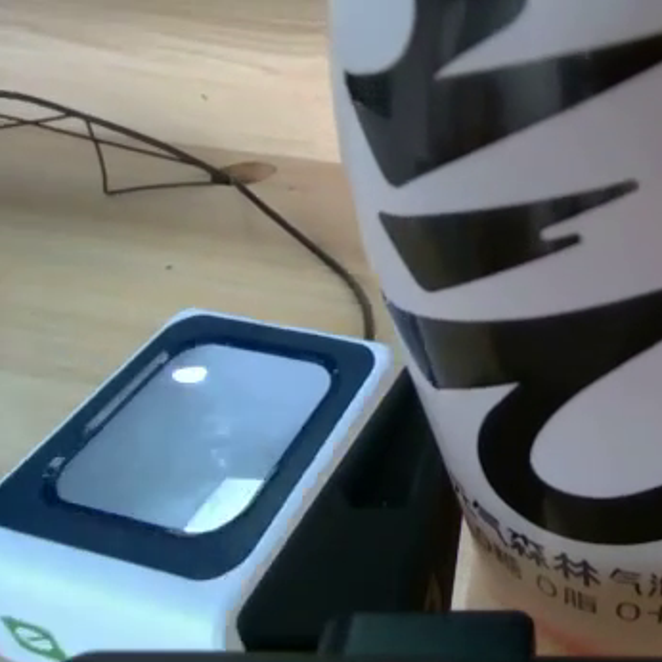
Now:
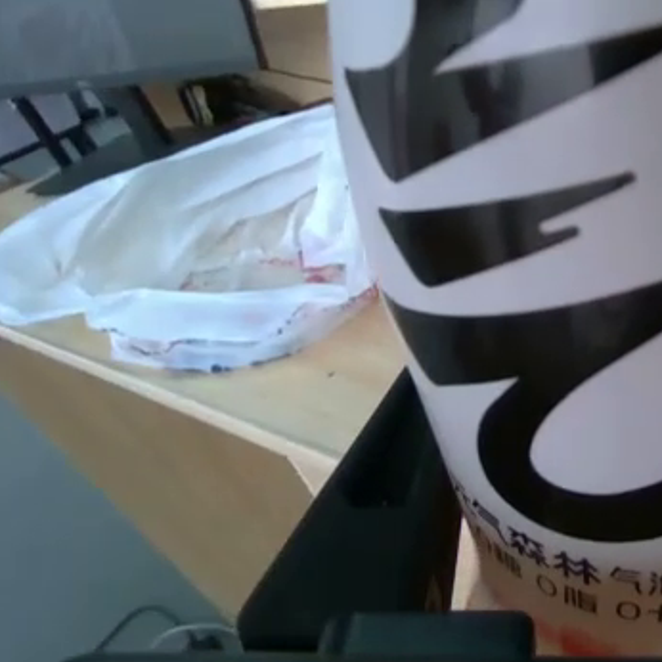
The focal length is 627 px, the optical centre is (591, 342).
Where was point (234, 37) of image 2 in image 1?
out of view
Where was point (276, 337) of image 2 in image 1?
out of view
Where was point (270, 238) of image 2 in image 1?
out of view
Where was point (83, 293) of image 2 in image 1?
out of view
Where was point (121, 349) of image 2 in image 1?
out of view
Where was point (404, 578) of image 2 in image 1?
on the gripper
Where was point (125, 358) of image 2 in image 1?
out of view
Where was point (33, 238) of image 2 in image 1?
out of view
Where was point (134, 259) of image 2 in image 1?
out of view
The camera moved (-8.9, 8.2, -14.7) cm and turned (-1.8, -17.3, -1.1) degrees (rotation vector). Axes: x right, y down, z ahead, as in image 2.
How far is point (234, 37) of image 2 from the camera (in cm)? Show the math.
Same point in image 1: out of view, so can't triangulate
Estimated depth: about 64.6 cm
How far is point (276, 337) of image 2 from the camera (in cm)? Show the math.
Same point in image 1: out of view, so can't triangulate
Estimated depth: about 38.1 cm
